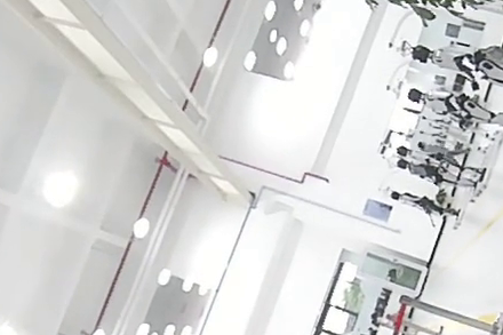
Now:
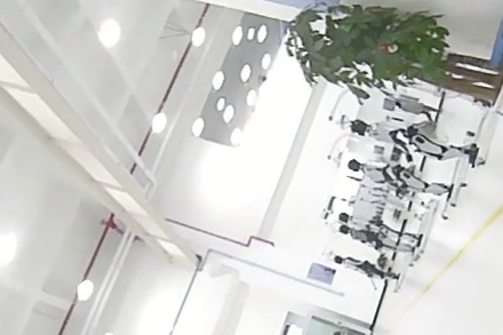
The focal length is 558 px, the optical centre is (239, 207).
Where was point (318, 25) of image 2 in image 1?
out of view
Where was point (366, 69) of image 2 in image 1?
out of view
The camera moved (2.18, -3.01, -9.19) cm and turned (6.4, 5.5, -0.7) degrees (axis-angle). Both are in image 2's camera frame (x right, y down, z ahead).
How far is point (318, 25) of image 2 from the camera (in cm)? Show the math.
Match in image 1: out of view, so can't triangulate
Estimated depth ≈ 384.7 cm
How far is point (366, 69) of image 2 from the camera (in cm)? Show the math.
Match in image 1: out of view, so can't triangulate
Estimated depth ≈ 382.3 cm
